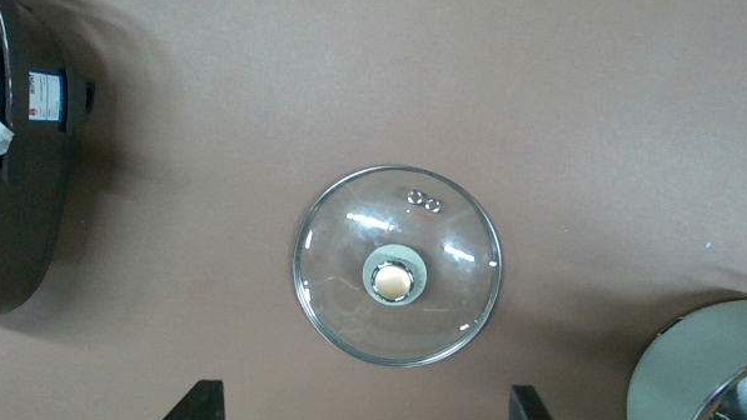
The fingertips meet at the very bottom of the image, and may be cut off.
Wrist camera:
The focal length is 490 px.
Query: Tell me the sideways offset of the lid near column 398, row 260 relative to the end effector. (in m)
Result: Around 0.010 m to the right.
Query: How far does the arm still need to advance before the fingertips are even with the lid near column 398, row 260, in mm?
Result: Something like 363 mm.
